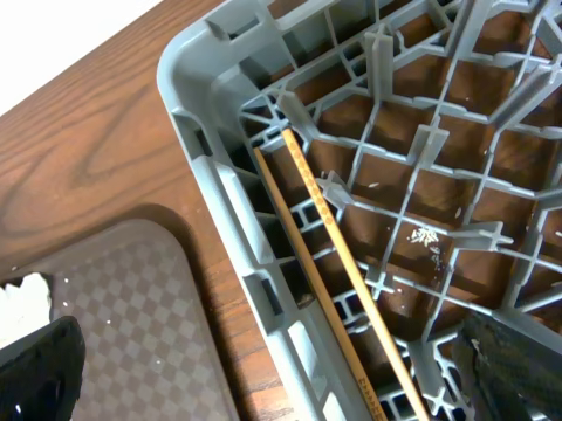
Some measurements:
What is the true 3D distance from the chopsticks at (350,267) to the surface at (377,45) (meters)?
0.132 meters

How far does the camera sit from the chopsticks at (350,267) (meters)?
0.246 meters

Distance from camera to the surface at (141,271) minus distance to the surface at (227,88): what is it (meters)?
0.058 meters

what is distance of the surface at (356,225) to the camera
I need it in meters.
0.268 meters

